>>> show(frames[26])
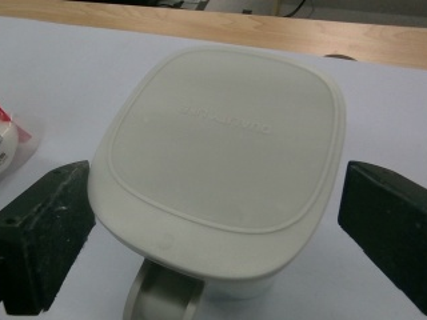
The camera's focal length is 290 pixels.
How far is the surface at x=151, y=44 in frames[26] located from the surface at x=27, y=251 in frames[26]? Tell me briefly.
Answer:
Looks like 289 mm.
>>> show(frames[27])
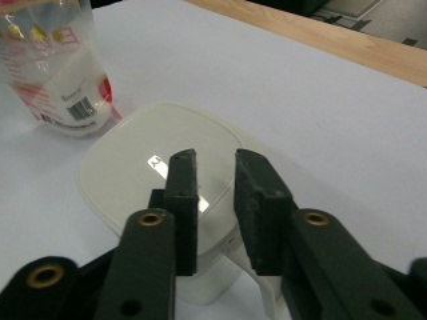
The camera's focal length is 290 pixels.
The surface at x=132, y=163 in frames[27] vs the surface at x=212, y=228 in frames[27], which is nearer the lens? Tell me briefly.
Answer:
The surface at x=212, y=228 in frames[27].
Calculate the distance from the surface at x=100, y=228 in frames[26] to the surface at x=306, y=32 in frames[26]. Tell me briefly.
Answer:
About 300 mm, straight-line.
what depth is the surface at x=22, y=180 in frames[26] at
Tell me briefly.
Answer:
That's 221 mm.
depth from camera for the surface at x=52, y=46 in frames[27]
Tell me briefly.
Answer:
234 mm, roughly.
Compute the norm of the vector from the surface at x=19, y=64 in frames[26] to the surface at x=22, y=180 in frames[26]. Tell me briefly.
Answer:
Close to 158 mm.
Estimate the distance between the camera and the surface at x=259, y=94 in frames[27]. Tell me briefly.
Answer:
It's roughly 323 mm from the lens.
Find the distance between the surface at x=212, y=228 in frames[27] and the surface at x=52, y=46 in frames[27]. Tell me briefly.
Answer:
Looks like 220 mm.
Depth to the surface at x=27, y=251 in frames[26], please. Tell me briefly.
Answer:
Somewhere near 59 mm.
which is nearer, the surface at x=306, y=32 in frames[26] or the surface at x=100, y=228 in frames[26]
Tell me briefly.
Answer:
The surface at x=100, y=228 in frames[26] is nearer the lens.
